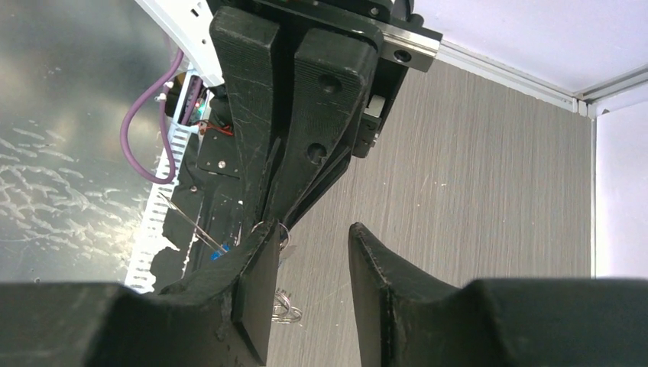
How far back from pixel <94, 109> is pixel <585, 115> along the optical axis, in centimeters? 30.3
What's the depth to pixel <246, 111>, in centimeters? 12.5
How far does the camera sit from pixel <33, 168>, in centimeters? 41.5
